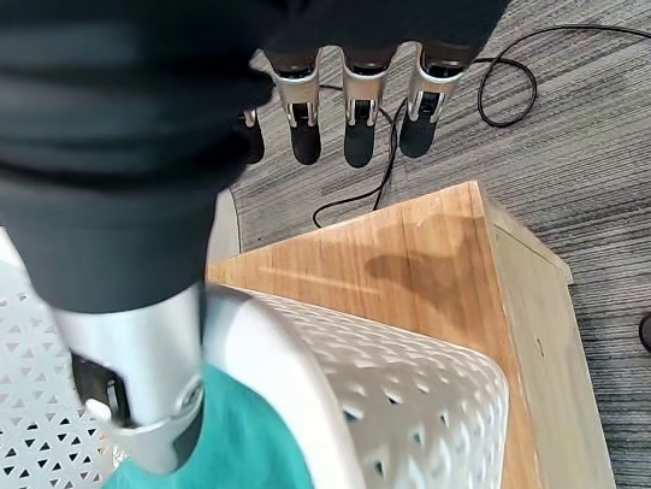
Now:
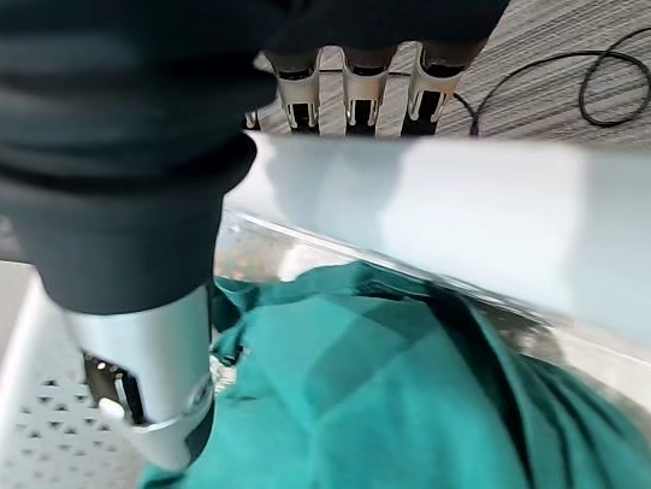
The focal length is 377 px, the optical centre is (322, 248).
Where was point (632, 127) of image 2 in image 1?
[523, 125]
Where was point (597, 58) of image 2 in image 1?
[490, 64]
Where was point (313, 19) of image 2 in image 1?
on the gripper
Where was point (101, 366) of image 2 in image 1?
on the gripper
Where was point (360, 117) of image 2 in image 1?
on the gripper
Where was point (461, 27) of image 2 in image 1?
on the gripper
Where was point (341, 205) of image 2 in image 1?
hidden
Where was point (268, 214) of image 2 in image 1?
hidden
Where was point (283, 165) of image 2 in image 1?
hidden
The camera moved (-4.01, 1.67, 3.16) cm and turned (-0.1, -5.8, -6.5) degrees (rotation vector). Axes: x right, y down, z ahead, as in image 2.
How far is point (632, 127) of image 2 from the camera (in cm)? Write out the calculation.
In image 1: (523, 125)
Lens distortion: small
With the camera's turn undone = (523, 125) rotated by (0.1, 5.8, 6.5) degrees = (589, 144)
Parallax in x = 589 - 632 = -43 px
Pixels from centre = 589 - 322 = 267 px
Depth = (focal length × move right - pixels from centre × move ahead) / parallax = (377 × (-4.01) - 267 × 3.16) / (-43) = (-1511.77 - 843.72) / (-43) = -2355.49 / (-43) = 54.8 cm
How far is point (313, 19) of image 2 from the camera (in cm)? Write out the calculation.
In image 1: it moves with the camera, so can't triangulate
Estimated depth ≈ 7.3 cm
